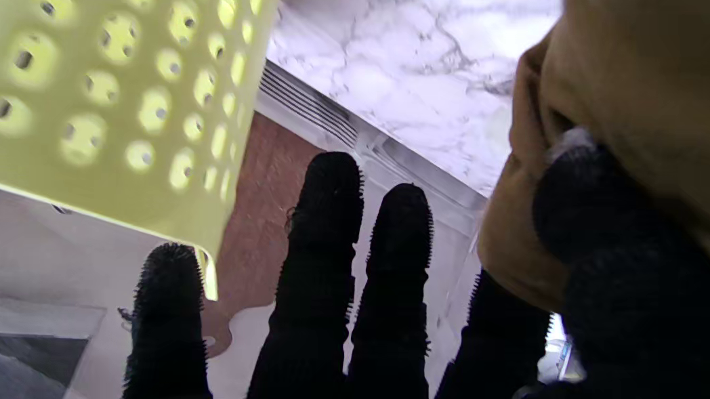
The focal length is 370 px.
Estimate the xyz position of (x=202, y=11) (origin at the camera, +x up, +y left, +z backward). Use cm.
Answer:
(7.3, 5.9, -14.5)

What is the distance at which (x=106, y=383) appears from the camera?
0.384 metres

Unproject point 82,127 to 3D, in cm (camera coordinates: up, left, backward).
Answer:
(2.3, 8.6, -11.8)

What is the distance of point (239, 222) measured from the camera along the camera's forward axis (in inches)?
18.87

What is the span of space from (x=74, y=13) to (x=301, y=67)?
0.315m

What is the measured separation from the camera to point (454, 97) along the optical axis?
0.360 metres

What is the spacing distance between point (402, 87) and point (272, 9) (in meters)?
0.204

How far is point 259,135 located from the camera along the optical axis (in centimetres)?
47.2

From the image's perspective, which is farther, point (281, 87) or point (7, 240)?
point (281, 87)

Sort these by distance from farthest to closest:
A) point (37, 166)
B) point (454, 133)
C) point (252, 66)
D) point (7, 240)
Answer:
point (454, 133)
point (7, 240)
point (252, 66)
point (37, 166)

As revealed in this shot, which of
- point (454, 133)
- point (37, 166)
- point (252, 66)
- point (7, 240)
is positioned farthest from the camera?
point (454, 133)

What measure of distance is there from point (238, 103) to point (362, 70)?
0.711 ft

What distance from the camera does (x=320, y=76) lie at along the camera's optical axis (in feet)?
1.379

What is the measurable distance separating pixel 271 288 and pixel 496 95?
0.366 meters

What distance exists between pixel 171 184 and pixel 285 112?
0.367 metres

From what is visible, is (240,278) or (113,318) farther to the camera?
(240,278)

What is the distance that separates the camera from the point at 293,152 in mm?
515

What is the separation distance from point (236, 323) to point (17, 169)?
0.405 meters

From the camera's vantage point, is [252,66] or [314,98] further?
[314,98]

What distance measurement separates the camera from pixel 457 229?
83.9 cm

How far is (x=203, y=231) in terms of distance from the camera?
168mm

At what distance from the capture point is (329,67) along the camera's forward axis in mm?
389

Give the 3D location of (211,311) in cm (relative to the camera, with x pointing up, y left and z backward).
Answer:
(-13.5, 17.4, -45.4)
